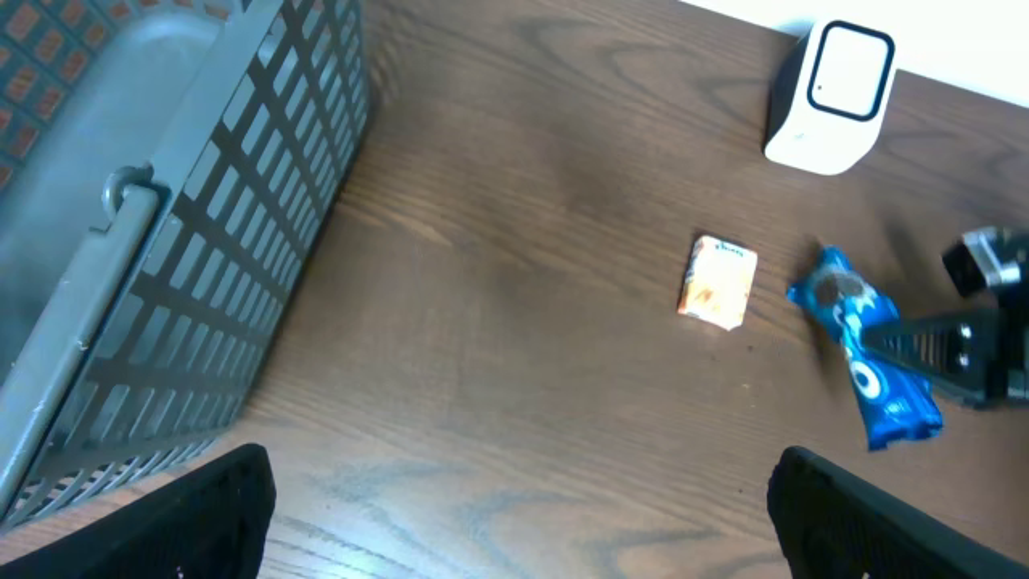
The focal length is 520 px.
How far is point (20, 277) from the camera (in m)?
0.42
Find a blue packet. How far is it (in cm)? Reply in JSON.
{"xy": [902, 417], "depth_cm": 39.3}
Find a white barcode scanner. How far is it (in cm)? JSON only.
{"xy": [833, 81], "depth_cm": 47.9}
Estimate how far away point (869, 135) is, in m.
0.48
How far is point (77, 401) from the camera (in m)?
0.19
